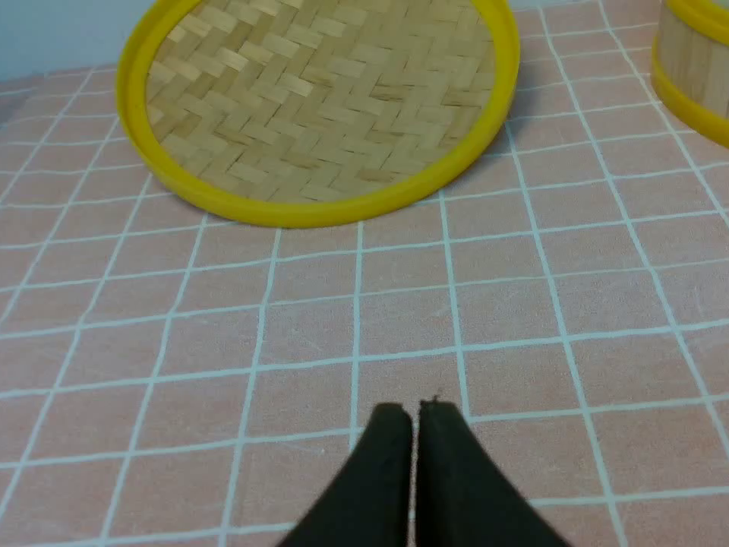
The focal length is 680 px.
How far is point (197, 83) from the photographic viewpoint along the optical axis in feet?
1.470

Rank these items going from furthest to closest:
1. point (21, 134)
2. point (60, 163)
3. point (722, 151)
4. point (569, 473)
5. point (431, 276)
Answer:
1. point (21, 134)
2. point (60, 163)
3. point (722, 151)
4. point (431, 276)
5. point (569, 473)

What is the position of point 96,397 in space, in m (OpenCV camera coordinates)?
(-0.120, 0.056, 0.316)

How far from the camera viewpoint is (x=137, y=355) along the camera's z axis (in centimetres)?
33.3

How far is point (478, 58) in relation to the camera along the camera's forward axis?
448mm

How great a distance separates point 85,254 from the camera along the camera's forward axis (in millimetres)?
399

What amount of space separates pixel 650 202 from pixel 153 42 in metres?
0.324

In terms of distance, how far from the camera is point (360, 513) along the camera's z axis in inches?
3.13

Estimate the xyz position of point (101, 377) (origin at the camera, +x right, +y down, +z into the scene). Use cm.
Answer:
(-12.2, 4.8, 32.5)

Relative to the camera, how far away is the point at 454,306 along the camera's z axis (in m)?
0.326

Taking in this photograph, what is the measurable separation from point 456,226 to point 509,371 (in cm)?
10.5

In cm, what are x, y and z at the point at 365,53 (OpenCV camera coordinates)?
(0.1, -15.0, 47.0)

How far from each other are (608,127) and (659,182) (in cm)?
6.5

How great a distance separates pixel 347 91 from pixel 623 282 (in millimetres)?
223

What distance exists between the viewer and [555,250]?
0.345 metres

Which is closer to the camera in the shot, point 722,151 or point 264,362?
point 264,362

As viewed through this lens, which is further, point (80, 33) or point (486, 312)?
point (80, 33)

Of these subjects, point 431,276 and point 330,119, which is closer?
point 431,276

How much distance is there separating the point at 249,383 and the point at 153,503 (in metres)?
0.063

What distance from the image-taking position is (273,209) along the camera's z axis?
0.389 m

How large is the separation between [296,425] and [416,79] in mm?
258

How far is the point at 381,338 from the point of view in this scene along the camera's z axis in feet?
1.042

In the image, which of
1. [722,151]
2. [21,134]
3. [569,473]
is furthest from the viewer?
[21,134]
